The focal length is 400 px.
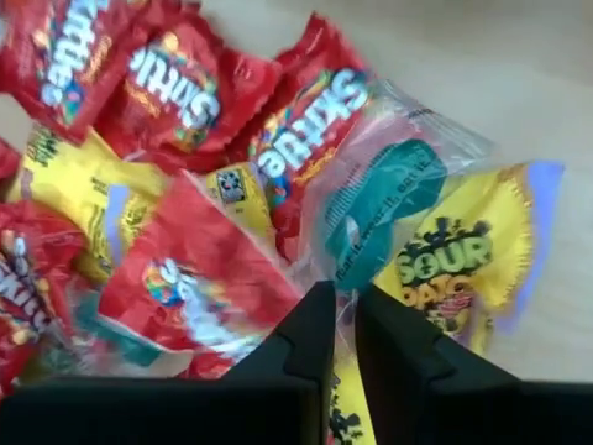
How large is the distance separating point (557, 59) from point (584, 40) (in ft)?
0.033

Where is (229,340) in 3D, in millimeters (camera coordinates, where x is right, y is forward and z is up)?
(-25, 152, -45)

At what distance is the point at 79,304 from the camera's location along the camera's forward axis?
178mm

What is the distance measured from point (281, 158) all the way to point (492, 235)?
0.080 metres

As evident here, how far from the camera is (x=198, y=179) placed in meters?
0.152

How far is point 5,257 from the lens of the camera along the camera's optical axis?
0.627 feet

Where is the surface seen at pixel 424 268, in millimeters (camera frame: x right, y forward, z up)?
(45, 139, -16)

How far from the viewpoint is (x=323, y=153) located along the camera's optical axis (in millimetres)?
145

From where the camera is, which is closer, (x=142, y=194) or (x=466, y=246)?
(x=466, y=246)

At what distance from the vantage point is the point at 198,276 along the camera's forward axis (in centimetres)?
15.1

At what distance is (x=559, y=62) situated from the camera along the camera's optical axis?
0.452 ft

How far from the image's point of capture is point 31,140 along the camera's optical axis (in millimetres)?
186

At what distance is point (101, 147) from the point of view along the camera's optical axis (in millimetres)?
169

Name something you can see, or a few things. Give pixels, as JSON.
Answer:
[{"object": "clear-wrapped teal candy", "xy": [386, 203]}]

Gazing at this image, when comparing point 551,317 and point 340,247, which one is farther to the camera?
point 551,317

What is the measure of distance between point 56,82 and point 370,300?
15.2 centimetres

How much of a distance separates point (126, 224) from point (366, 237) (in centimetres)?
10.2
